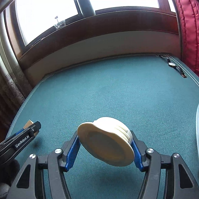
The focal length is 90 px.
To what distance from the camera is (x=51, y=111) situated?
10.01 inches

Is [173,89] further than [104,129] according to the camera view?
Yes

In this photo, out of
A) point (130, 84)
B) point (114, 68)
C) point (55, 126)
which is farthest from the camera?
point (114, 68)

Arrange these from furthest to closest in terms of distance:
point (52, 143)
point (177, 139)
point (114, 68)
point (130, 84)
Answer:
point (114, 68) → point (130, 84) → point (52, 143) → point (177, 139)

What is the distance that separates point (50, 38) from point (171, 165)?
0.629 metres

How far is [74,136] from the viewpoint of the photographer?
0.095 metres

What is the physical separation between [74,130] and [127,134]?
135mm

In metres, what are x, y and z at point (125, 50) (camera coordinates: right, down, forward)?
(0.125, -0.248, 0.417)

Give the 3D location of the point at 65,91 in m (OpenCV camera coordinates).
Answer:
(-0.118, -0.028, 0.309)

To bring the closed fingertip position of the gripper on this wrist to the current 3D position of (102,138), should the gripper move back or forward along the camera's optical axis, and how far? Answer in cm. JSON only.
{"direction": "back", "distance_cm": 4.3}

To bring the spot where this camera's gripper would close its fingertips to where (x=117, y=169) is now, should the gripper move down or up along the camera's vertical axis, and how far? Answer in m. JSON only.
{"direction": "down", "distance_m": 0.056}

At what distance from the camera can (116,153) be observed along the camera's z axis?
0.264 ft

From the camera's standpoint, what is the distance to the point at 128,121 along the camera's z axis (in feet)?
0.546

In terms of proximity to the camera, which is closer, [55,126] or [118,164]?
[118,164]

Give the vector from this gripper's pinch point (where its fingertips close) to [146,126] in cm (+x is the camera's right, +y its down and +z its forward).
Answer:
(7.5, 0.0, 2.2)

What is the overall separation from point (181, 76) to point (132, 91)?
0.640 feet

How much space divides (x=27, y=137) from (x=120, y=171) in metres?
0.150

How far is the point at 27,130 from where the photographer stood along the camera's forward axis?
0.113 meters

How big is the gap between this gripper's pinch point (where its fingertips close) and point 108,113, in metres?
0.073

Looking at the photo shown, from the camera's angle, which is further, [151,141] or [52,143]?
[52,143]

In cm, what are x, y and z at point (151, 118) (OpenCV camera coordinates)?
(9.7, 3.5, 15.5)

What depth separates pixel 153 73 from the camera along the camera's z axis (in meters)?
0.255

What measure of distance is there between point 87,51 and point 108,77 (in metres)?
0.253

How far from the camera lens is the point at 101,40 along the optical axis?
401 millimetres

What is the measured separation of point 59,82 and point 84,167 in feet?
1.148

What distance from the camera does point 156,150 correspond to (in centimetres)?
11.3

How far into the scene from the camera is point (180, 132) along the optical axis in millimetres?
113
